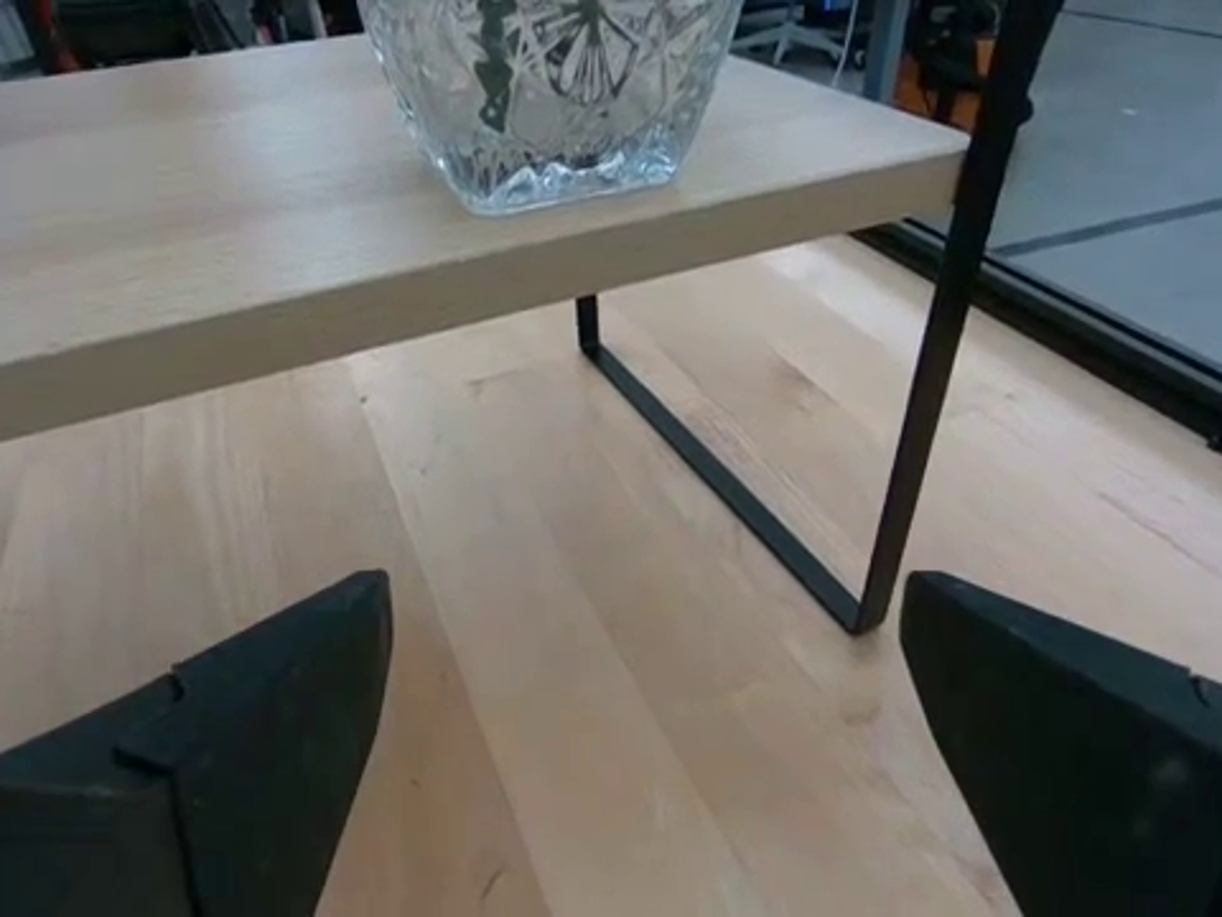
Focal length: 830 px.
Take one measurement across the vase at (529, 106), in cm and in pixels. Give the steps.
Physical size ≈ 5.3 cm
Endpoints: (400, 106), (703, 106)
Size in the image = 703 − 400 = 303 px
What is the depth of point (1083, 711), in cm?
7.4
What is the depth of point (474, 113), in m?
0.133
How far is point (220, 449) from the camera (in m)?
0.353
